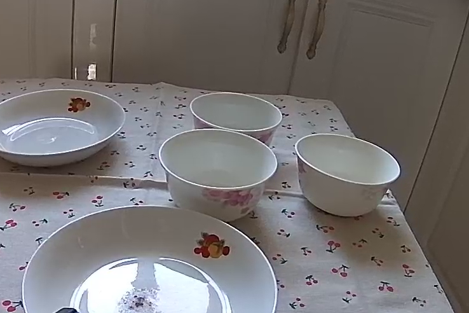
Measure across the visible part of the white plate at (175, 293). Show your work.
True size ≈ 17.8 cm
Edge pixels: (23, 295), (276, 295)
Size in pixels = 276 − 23 = 253 px
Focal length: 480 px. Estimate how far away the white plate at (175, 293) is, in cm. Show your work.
Distance from the camera = focal length × true size / size in pixels = 480 × 17.8 / 253 = 33.8 cm
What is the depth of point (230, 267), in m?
0.373
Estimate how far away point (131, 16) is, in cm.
87.7
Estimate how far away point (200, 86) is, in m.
0.978
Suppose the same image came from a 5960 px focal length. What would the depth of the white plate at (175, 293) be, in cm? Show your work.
Distance from the camera = focal length × true size / size in pixels = 5960 × 17.8 / 253 = 419.3 cm
